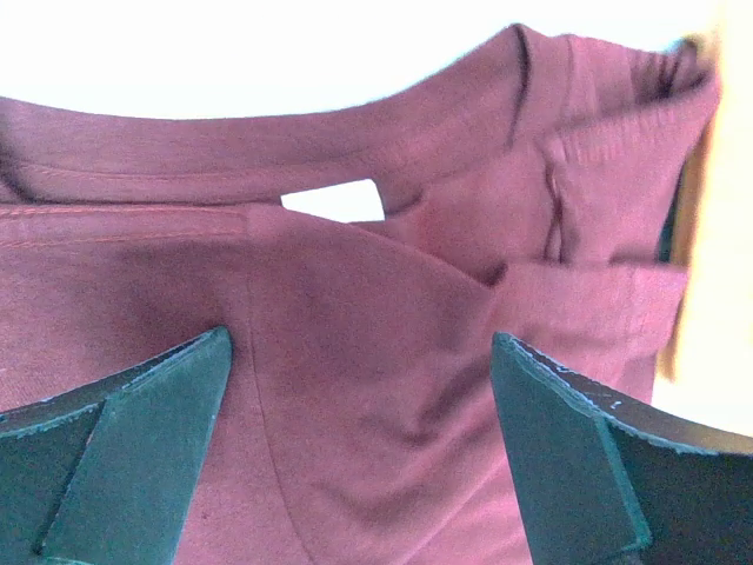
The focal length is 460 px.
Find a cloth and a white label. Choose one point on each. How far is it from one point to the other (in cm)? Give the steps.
Cloth: pixel (524, 167), depth ~ 16.9 cm
White label: pixel (346, 203), depth ~ 15.2 cm
Difference in the image plane ~ 6.6 cm
Depth difference = 16.9 - 15.2 = 1.7 cm
Straight-line distance = sqrt(difference in the image plane**2 + depth difference**2) = sqrt(6.6**2 + 1.7**2) = 6.8 cm
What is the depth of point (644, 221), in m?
0.18
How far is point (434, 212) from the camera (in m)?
0.16
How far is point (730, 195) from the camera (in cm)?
17.2
